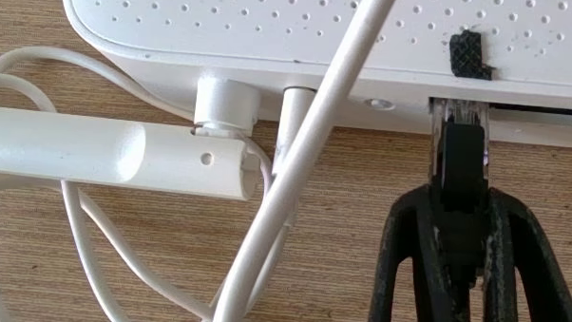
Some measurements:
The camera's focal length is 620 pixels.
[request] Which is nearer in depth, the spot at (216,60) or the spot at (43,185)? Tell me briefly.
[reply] The spot at (216,60), by the look of it.
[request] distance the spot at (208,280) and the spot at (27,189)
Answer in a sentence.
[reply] It comes to 5.6 centimetres.
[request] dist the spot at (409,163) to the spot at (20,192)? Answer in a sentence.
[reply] It's about 10.3 centimetres.
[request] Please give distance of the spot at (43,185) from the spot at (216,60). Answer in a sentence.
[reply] The distance is about 6.4 centimetres.
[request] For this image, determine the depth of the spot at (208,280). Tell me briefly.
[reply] Close to 15.9 centimetres.
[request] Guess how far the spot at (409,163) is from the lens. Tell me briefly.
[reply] Somewhere near 15.6 centimetres.
